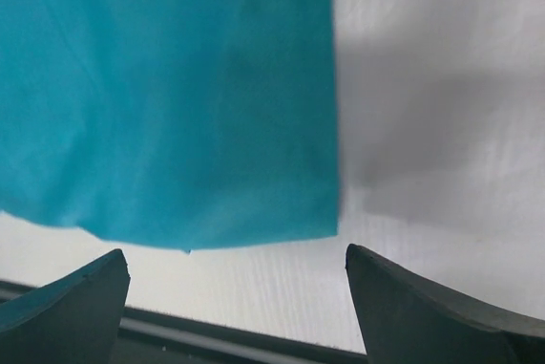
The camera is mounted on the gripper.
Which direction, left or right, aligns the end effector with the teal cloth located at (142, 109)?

left

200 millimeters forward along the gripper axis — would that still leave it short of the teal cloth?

no

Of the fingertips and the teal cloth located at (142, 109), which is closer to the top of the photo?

the teal cloth located at (142, 109)

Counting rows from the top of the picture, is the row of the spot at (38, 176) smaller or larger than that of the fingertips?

smaller

